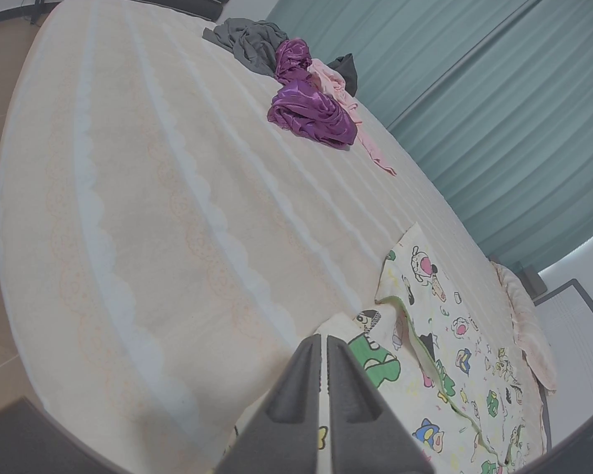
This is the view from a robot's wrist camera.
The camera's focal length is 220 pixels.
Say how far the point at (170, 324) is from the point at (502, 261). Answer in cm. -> 195.9
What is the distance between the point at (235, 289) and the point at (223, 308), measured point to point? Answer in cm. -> 1.6
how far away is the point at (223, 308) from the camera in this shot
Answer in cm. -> 12.4
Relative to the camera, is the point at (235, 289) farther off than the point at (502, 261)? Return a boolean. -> false
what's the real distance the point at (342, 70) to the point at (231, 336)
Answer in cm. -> 69.5
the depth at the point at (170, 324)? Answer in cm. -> 10.3
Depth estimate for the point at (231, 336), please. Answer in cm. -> 11.7
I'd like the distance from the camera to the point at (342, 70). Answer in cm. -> 51.5
